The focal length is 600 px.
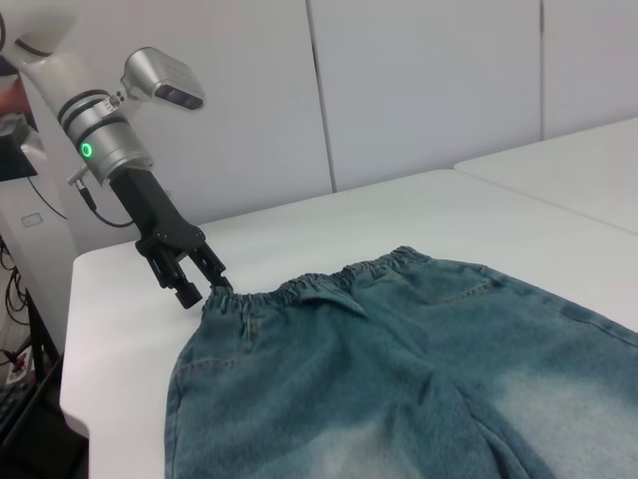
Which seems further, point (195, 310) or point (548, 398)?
point (195, 310)

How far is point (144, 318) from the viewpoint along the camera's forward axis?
63.9 cm

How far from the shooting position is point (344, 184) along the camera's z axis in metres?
0.947

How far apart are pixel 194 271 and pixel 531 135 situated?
0.614 m

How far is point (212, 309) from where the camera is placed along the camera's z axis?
1.965 feet

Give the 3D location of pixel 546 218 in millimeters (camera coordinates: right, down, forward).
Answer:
(259, -27, 712)

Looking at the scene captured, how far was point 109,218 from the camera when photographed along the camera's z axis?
0.886 meters

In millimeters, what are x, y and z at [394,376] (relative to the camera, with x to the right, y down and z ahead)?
(52, 102, 456)

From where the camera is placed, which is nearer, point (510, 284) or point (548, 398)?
point (548, 398)

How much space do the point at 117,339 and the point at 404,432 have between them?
33.3 centimetres

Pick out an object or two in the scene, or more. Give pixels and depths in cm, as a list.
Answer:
- waist [300,291]: 59.5 cm

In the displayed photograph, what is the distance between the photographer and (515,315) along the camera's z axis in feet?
1.681

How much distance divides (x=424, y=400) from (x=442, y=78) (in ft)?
2.071

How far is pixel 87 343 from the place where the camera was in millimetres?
610

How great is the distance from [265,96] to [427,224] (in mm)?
301

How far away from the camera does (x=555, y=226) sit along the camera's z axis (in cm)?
68.6

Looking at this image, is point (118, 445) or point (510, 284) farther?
point (510, 284)

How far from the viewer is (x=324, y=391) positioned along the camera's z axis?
17.95 inches
